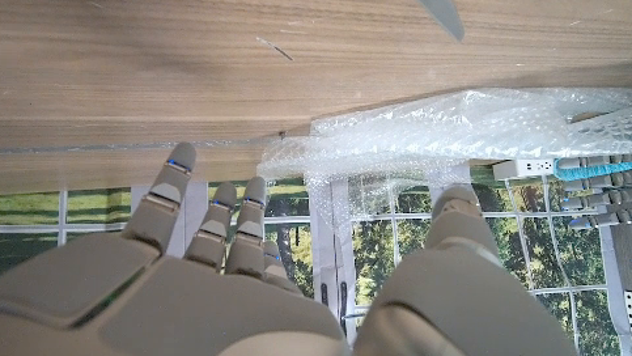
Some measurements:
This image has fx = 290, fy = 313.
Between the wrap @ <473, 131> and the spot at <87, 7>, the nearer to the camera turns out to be the spot at <87, 7>.
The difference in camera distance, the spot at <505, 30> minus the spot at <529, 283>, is -57.8 cm.
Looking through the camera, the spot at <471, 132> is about 31.3 cm away.
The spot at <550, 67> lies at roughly 31.2 cm from the camera.
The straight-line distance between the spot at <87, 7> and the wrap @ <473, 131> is 32.5 cm.
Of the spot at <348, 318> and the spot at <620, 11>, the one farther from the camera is the spot at <348, 318>.
